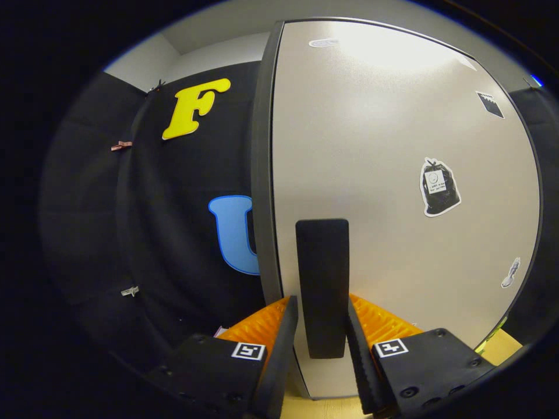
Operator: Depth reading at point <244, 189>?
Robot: ~0.536 meters
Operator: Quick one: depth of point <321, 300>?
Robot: ~0.112 meters
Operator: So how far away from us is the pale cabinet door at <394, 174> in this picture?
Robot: ~0.129 meters
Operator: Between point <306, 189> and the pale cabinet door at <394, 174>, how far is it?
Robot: ~0.072 meters
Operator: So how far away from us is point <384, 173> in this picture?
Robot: ~0.131 meters
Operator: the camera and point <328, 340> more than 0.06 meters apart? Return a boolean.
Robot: true
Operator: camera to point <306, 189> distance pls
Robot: ~0.143 meters
